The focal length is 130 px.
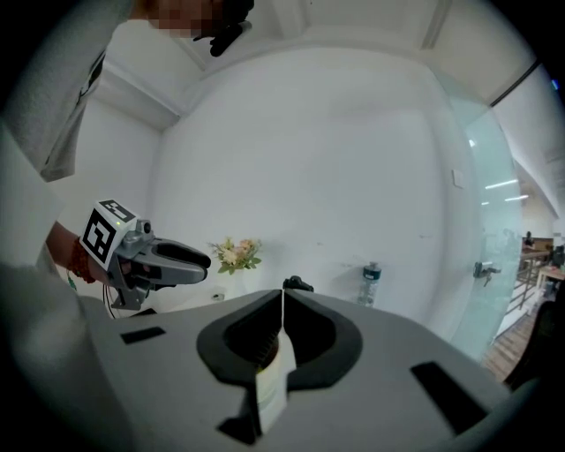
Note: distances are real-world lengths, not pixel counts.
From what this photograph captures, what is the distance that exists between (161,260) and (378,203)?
675mm

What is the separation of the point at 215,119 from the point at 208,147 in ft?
0.784

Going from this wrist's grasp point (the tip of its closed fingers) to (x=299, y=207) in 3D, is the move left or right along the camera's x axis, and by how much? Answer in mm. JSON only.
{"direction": "right", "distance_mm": 81}

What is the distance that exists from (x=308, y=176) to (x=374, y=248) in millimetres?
421

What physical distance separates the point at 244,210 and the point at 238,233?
0.120 metres

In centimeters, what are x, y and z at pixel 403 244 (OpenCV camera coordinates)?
(51.5, 8.6, 44.7)

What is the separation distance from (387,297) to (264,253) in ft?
1.959

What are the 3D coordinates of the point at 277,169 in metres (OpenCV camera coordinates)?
(-0.024, -0.257, 0.603)

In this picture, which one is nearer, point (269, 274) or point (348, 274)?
point (348, 274)

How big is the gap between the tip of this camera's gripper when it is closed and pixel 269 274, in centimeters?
53.2

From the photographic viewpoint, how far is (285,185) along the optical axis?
59.1 cm

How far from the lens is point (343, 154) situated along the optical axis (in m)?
0.523

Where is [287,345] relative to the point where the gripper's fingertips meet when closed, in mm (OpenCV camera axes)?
(22, 340, 234)

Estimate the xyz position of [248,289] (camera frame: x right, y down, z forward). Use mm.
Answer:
(-175, 333, 628)

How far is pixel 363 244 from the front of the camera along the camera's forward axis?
0.497 metres

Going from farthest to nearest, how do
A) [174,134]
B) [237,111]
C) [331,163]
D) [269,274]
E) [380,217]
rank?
1. [174,134]
2. [237,111]
3. [269,274]
4. [331,163]
5. [380,217]

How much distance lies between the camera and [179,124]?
873 mm

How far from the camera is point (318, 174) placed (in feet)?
1.815

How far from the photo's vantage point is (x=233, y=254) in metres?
0.464

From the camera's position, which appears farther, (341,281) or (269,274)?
(269,274)

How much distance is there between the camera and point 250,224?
0.634m

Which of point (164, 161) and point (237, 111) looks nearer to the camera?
point (237, 111)

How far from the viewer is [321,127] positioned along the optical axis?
54.9cm

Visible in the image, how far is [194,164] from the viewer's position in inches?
30.05

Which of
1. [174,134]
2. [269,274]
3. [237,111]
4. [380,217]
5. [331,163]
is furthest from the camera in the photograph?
[174,134]

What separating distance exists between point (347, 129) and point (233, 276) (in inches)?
32.53

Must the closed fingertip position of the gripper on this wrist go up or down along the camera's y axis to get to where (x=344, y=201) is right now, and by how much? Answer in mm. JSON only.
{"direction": "up", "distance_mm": 146}
